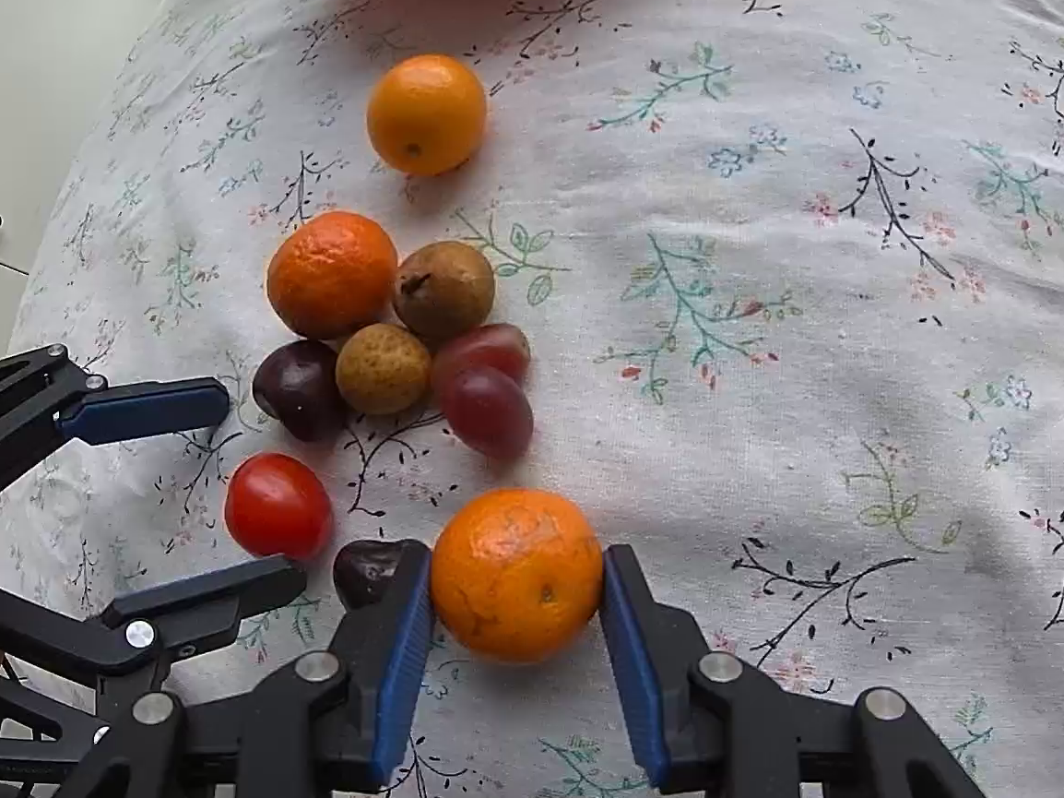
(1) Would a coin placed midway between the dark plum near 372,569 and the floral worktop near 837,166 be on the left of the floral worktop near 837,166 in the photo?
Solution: Yes
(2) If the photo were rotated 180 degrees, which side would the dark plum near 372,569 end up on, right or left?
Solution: Right
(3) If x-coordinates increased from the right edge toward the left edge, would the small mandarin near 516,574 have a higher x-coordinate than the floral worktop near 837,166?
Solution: Yes
